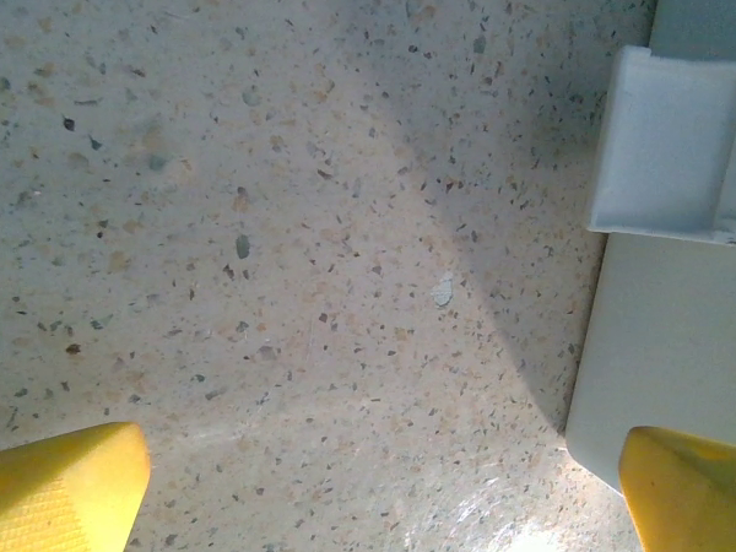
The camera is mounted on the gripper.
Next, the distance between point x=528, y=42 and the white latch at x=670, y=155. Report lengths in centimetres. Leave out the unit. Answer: 5.2
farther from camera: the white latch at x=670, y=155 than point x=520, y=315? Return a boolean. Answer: False
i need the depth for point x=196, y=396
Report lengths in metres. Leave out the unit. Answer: 0.116
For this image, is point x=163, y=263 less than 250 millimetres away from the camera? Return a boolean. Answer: True
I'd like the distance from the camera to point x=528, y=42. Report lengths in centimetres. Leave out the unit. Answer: 13.9
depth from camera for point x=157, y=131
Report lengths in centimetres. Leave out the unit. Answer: 9.8
